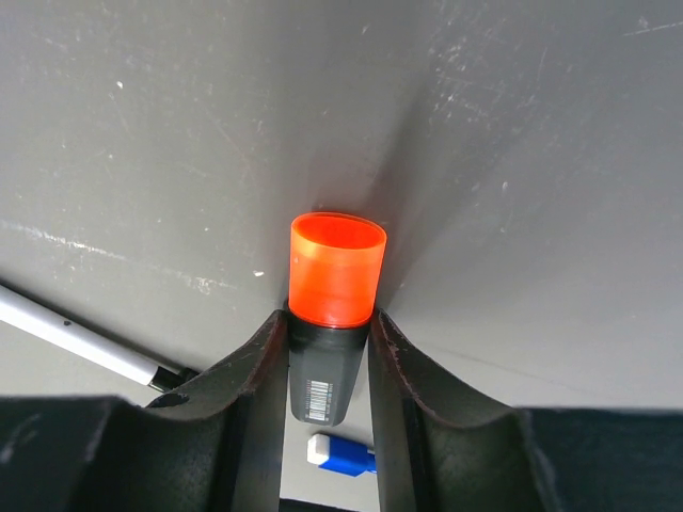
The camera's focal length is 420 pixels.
<question>What distance is there between the orange-capped highlighter at column 336, row 276 and pixel column 226, row 185?</question>
<answer>4.0 cm</answer>
<question>Estimate depth: the orange-capped highlighter at column 336, row 276.</question>
<answer>11.6 cm</answer>
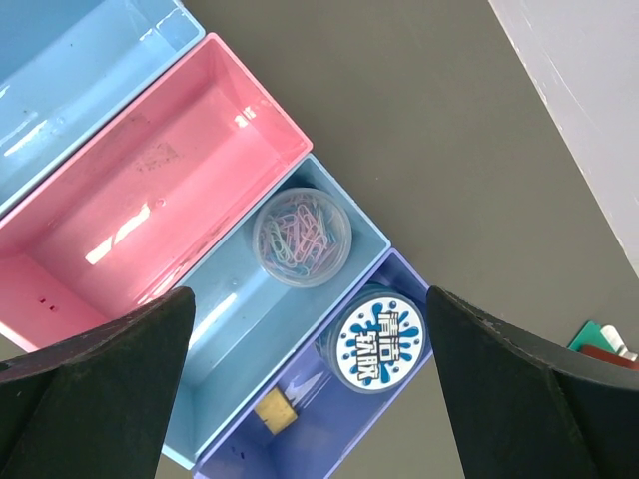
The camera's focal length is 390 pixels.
<question>What distance is there between the light blue bin at column 60, row 70 and pixel column 374, row 400?</question>
<answer>27.9 cm</answer>
<question>Estimate depth: the pink bin at column 149, row 200.</question>
<answer>25.1 cm</answer>
